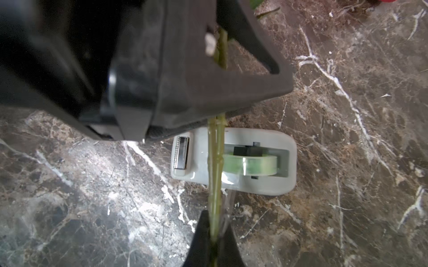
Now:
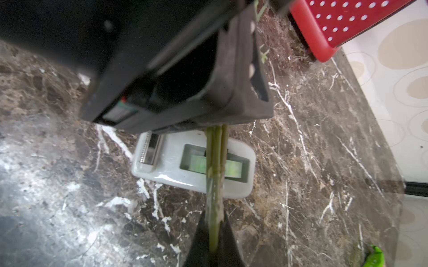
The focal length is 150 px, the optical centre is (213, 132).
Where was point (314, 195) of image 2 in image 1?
[385, 191]
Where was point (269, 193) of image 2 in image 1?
[312, 193]
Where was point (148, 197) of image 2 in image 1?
[172, 202]
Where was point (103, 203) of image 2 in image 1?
[136, 208]
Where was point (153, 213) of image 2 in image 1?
[179, 217]
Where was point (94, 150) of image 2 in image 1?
[124, 164]
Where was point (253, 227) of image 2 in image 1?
[291, 232]
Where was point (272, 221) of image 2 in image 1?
[319, 226]
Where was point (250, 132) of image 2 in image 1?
[279, 123]
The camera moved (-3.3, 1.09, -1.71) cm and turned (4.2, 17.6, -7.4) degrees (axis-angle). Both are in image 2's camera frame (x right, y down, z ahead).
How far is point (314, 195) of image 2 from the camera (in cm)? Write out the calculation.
In image 1: (385, 191)
Lens distortion: small, but non-square pixels can throw off triangulation
Depth by eye ≈ 26.8 cm
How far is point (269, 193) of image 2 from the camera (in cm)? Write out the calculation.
In image 1: (312, 193)
Lens distortion: small, but non-square pixels can throw off triangulation
Depth by eye ≈ 22.2 cm
